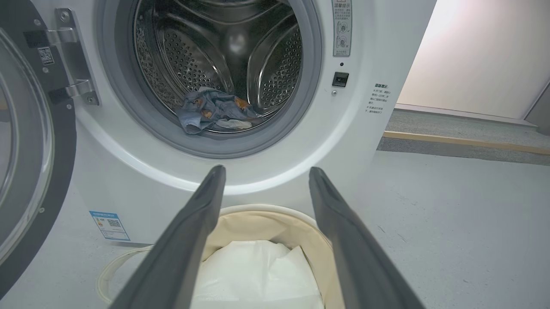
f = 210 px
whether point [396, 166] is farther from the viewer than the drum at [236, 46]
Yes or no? Yes
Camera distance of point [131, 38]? About 34.6 centimetres
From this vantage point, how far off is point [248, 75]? About 67.7 centimetres
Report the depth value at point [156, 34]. About 60.4 centimetres
